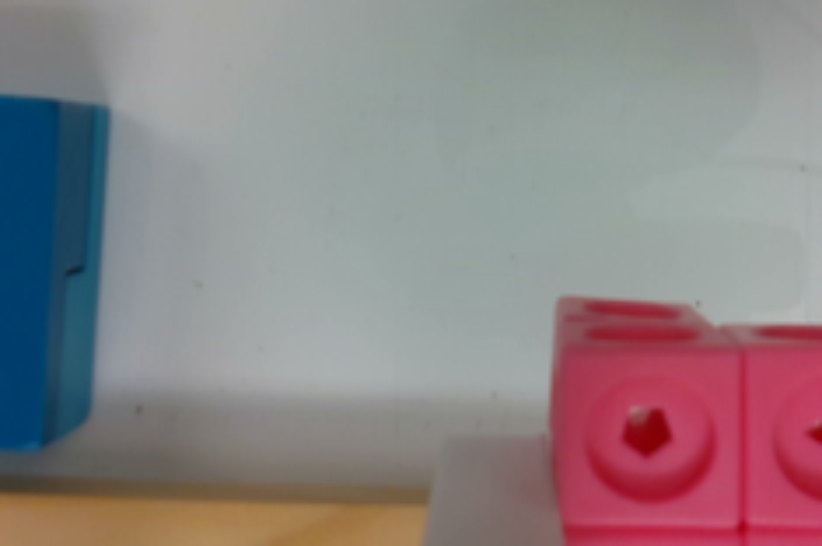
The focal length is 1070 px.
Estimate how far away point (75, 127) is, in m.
0.213
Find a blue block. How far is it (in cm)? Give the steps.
Position in the image: (36, 152)
Endpoints: (36, 99), (36, 446)
Span in the image = 446 - 99 = 347 px
Real span ≈ 6.6 cm
Distance = focal length * real span / span in the image = 1070 * 6.6 / 347 = 20.4 cm
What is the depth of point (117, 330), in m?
0.230
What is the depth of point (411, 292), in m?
0.232
